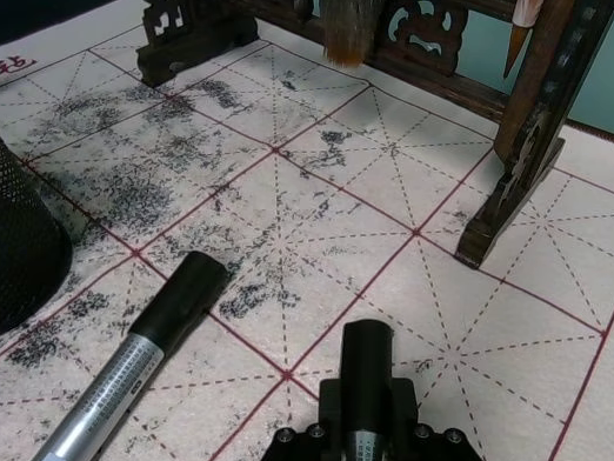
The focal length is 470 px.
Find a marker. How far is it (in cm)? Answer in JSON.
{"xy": [197, 282], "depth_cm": 20.0}
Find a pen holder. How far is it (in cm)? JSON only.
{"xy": [21, 249], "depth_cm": 19.1}
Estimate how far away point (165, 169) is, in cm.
26.4
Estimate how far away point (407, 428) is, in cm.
13.9
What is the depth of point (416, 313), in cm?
21.0
